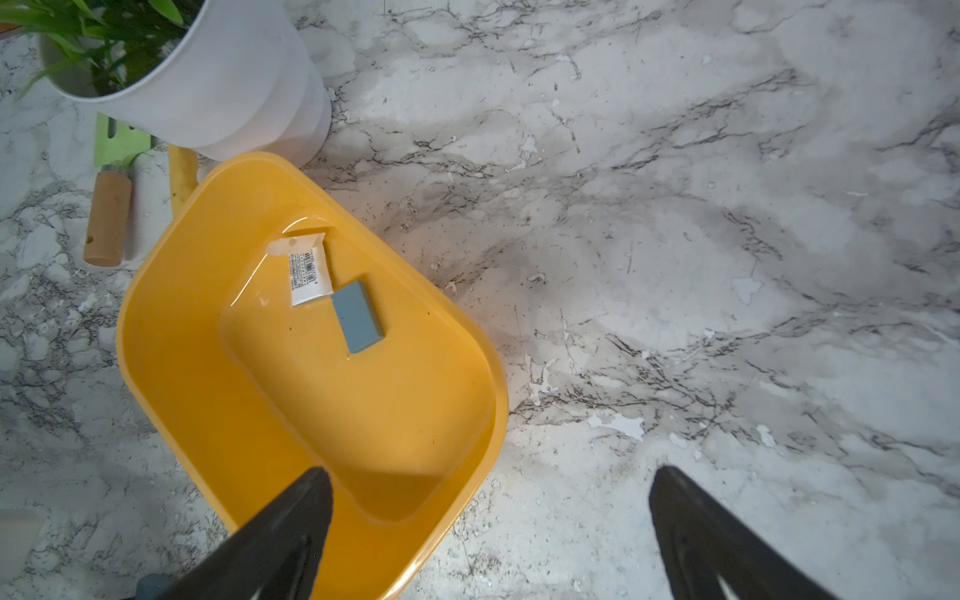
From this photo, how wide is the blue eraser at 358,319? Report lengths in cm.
About 2.7 cm.
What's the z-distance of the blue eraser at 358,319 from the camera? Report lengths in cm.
The depth is 24.1 cm.
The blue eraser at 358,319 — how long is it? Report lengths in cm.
4.6 cm end to end.
